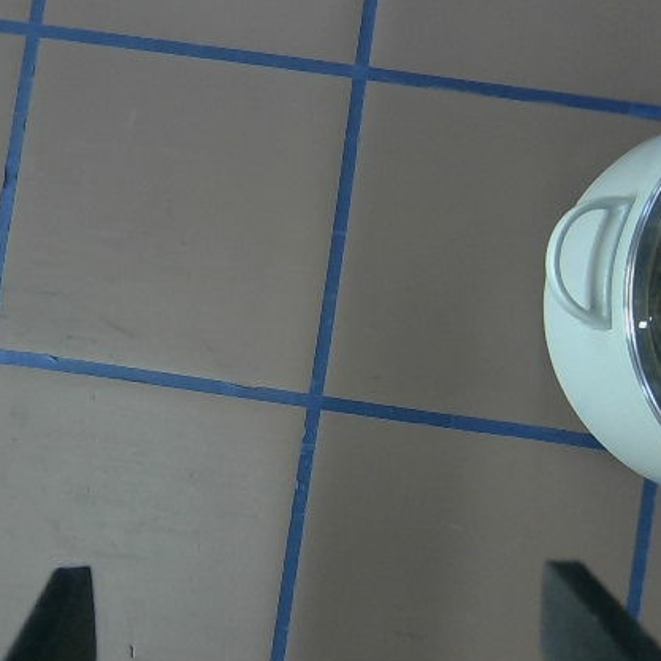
What's the offset between my fingertips and the pot at pixel (x=653, y=347), per axis of my own frame? (Unit: inches)
right 7.8, up 0.7, forward 9.1

